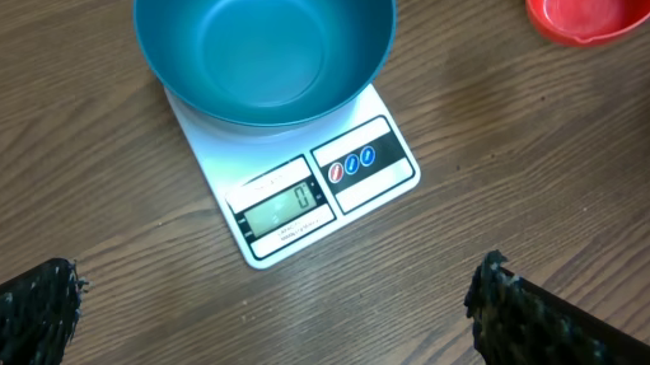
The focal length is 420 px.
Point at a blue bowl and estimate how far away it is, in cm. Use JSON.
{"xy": [266, 10], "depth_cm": 33.4}
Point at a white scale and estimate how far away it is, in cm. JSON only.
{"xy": [299, 178], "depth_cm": 31.7}
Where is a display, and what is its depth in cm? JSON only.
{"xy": [291, 204], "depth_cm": 31.3}
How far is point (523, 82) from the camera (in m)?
0.373
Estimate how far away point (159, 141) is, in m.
0.341
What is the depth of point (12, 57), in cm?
35.8
